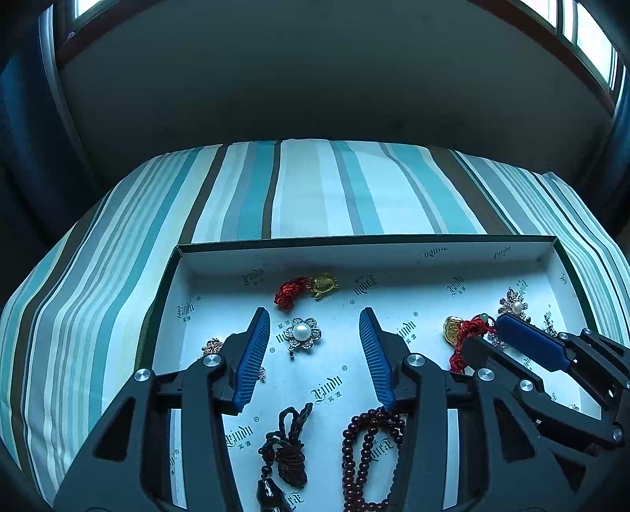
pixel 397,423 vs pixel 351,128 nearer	pixel 397,423
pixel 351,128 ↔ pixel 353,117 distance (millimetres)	31
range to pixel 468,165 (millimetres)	303
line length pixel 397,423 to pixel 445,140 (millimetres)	668
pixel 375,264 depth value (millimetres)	159
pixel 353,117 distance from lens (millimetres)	500
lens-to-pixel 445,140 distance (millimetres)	535
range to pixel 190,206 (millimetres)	244
